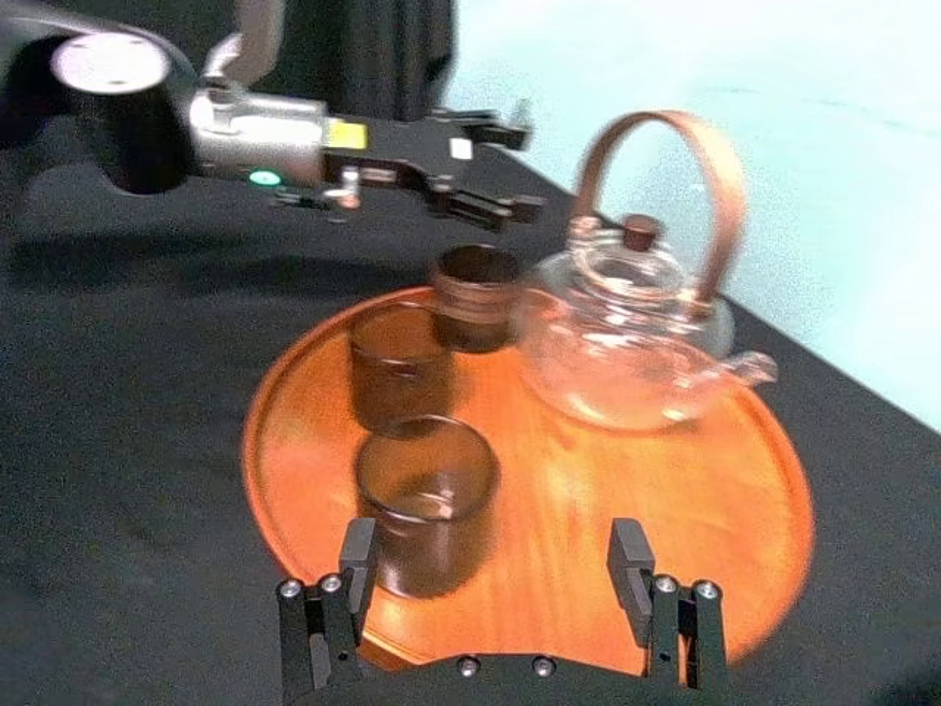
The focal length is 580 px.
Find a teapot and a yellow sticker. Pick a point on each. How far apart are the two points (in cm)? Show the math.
Teapot: pixel (622, 334), depth ≈ 34.7 cm
Yellow sticker: pixel (347, 136), depth ≈ 39.3 cm
Offset across the image ≈ 22.3 cm
Depth offset = 39.3 - 34.7 = 4.6 cm
Distance = sqrt(offset across the image^2 + depth offset^2) = sqrt(22.3^2 + 4.6^2) = 22.8 cm
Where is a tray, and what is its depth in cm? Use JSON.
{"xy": [713, 486], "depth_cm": 34.1}
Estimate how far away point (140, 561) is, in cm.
28.1
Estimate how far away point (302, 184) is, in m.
0.399
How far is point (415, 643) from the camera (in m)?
0.254
